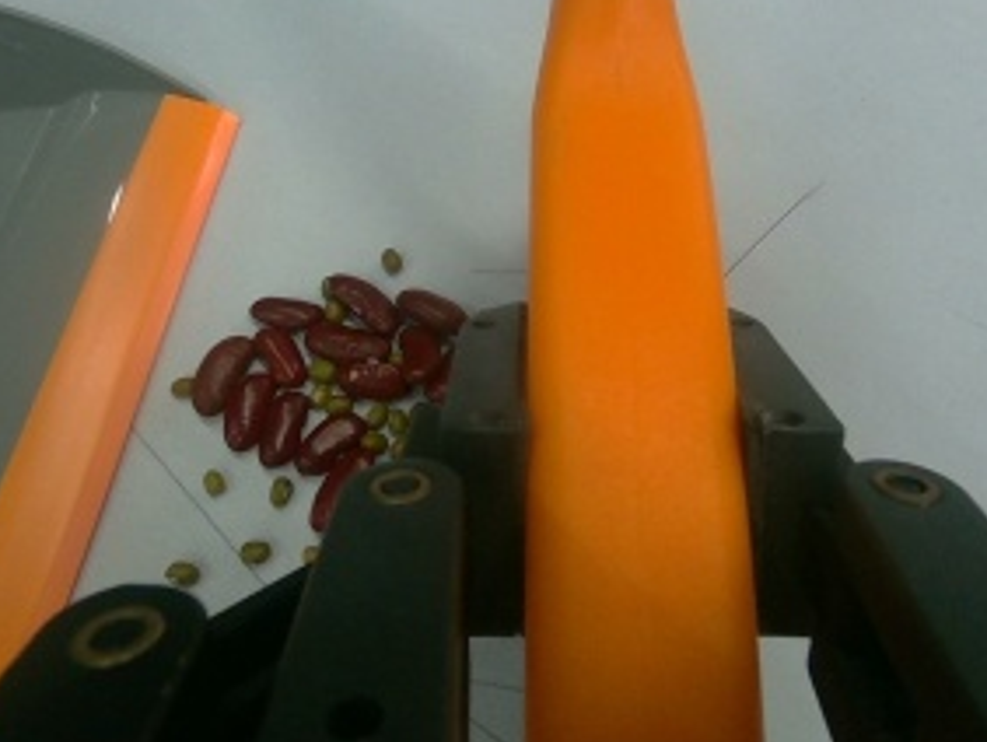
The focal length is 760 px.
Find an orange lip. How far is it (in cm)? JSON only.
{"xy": [75, 432], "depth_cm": 14.1}
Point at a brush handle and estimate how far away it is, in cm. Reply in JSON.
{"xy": [631, 362], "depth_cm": 8.5}
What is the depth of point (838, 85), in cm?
18.3
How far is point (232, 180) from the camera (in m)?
0.170
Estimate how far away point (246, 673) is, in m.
0.065
